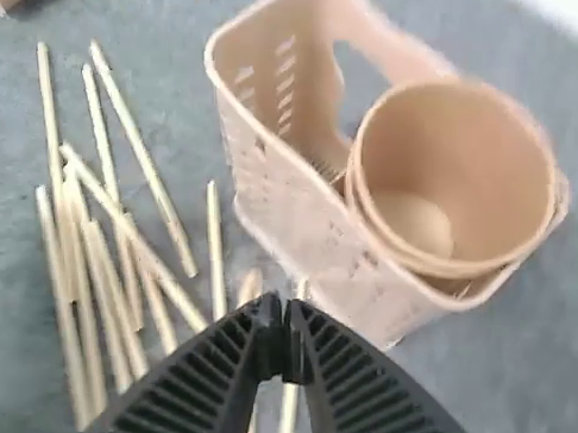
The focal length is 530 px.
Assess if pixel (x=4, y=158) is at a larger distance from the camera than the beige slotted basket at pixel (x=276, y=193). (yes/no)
Yes
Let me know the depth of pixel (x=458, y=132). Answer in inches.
I'd estimate 9.0 inches.
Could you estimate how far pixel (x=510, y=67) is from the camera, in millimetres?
Approximately 407 millimetres.
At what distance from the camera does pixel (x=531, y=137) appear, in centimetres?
It's about 20.0 centimetres away.
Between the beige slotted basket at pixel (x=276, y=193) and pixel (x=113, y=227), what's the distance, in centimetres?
14.6 centimetres or so.
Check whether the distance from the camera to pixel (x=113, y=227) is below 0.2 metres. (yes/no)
No
